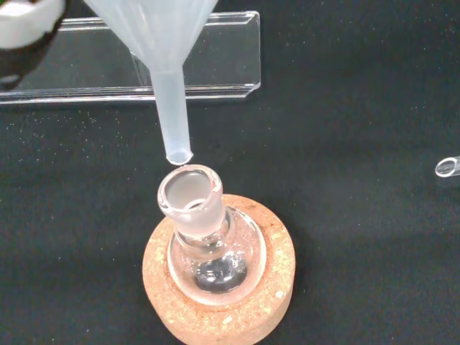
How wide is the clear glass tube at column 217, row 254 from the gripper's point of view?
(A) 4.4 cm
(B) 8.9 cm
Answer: (A) 4.4 cm
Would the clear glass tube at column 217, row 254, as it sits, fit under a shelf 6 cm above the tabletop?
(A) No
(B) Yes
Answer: (A) No
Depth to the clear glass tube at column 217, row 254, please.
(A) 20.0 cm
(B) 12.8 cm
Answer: (A) 20.0 cm
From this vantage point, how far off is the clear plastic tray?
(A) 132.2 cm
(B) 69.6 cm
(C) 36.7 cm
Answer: (C) 36.7 cm
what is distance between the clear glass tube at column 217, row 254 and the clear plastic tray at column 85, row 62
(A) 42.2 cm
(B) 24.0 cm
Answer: (B) 24.0 cm
